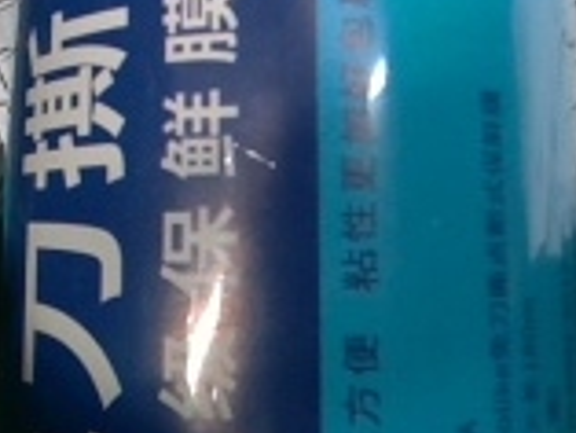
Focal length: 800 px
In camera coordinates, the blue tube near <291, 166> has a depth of 0.059 m.
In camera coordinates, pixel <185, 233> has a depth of 0.060 m.
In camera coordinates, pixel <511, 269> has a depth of 0.064 m.
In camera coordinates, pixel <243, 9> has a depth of 0.059 m.
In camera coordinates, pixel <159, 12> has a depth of 0.061 m.
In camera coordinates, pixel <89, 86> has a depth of 0.063 m.
